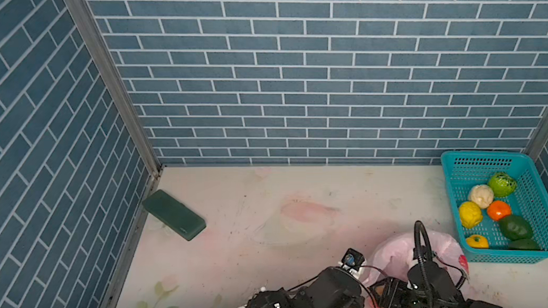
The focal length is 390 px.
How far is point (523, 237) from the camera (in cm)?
102.6
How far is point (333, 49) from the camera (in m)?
0.979
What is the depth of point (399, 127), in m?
1.169
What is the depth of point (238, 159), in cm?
127.1
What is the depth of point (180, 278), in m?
0.991
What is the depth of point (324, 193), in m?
1.173
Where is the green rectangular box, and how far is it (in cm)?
(171, 213), 112.1 cm
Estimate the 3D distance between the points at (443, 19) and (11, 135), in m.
0.929
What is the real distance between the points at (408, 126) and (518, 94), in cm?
30.8
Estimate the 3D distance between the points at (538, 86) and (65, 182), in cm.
120.4
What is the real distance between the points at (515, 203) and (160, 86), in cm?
105.7
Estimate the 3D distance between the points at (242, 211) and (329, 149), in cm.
33.6
